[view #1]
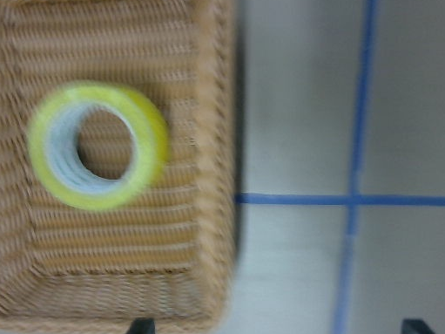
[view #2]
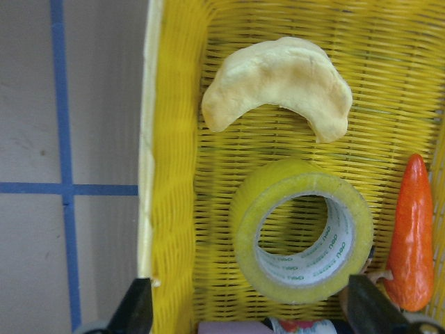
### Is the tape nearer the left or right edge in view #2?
Right.

